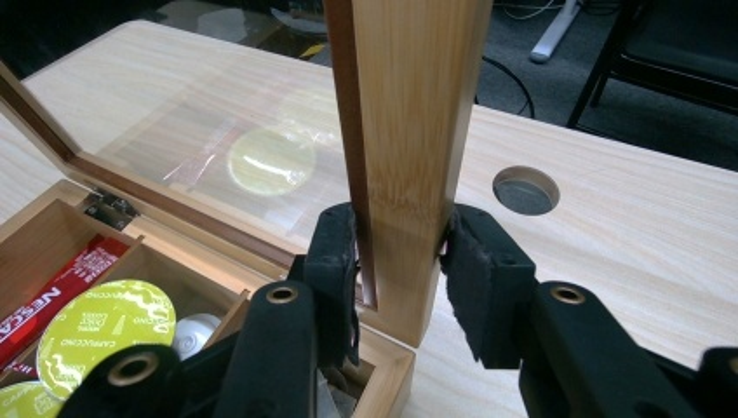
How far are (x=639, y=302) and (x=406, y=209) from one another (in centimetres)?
22.7

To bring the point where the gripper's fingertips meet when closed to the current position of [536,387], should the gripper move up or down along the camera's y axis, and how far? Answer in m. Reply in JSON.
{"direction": "down", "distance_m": 0.026}

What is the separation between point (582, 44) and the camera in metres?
1.509

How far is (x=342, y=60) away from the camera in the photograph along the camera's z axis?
2.61 inches

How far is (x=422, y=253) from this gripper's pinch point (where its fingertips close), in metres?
0.019

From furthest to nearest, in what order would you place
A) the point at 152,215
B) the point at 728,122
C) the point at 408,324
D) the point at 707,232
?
the point at 728,122, the point at 707,232, the point at 152,215, the point at 408,324

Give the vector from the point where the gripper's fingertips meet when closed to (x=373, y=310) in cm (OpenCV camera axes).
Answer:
(-0.7, 3.5, 4.0)

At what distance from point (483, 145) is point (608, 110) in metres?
1.213

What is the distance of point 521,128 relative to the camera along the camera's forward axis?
1.108 ft

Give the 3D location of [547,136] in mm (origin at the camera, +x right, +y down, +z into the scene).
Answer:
(156, -63, 329)

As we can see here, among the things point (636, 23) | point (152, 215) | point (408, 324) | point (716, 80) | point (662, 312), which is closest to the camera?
point (408, 324)

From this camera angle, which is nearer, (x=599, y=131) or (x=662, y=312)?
(x=662, y=312)

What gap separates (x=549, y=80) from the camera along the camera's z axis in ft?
4.522

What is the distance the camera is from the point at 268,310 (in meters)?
0.063

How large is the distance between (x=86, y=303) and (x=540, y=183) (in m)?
0.303

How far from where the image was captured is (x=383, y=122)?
71mm

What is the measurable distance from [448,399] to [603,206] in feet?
0.604

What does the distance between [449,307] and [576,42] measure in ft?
5.504

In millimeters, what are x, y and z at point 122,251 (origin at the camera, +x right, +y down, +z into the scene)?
(-142, 25, 217)

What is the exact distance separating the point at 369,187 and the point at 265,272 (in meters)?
0.109

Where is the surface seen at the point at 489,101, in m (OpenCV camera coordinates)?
(0.429, -0.376, 1.331)

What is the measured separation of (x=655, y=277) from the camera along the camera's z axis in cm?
24.4

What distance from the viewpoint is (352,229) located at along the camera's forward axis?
0.298ft

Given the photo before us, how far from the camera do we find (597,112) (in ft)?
4.163

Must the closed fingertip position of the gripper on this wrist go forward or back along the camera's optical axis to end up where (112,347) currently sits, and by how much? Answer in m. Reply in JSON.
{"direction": "forward", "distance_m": 0.049}

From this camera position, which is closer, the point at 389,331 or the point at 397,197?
the point at 397,197

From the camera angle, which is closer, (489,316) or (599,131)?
(489,316)
